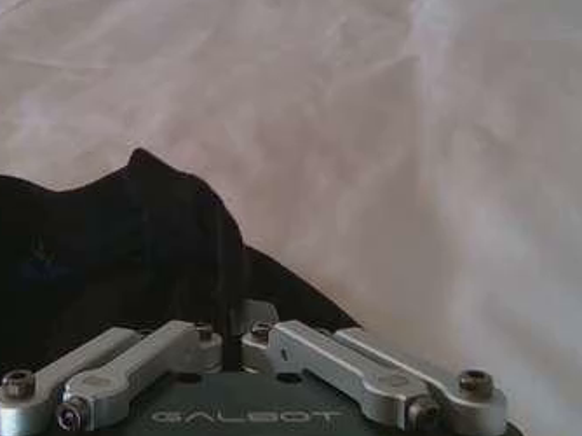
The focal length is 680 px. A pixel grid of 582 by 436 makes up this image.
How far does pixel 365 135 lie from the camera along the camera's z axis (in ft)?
1.38

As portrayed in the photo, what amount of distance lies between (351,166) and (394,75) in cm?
11.8

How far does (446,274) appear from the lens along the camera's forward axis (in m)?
0.32

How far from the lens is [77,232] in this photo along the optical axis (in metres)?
0.24

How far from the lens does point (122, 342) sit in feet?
0.51

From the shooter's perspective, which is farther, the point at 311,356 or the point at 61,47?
the point at 61,47

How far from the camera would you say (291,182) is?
38.1 centimetres

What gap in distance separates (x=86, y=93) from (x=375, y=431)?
0.41 metres

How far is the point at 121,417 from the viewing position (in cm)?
13.0

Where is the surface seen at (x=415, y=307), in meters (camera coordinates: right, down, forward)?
(0.052, 0.038, 0.308)

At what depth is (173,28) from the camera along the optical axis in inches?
23.14

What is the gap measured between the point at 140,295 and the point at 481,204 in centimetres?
19.7

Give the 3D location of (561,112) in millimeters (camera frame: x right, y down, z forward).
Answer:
(155, -62, 418)

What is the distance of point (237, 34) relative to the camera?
0.57 m

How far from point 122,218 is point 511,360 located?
161 mm

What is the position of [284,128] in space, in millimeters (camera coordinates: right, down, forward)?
(-5, -56, 428)

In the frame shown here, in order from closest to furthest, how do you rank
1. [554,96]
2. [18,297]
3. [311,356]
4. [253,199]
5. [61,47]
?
[311,356]
[18,297]
[253,199]
[554,96]
[61,47]

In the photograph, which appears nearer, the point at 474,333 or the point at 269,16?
the point at 474,333

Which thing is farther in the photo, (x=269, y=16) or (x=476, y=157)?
(x=269, y=16)

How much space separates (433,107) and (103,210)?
262mm

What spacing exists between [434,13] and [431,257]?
0.30m

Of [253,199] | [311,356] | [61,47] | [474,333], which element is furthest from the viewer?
[61,47]

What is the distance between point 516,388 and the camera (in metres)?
0.28
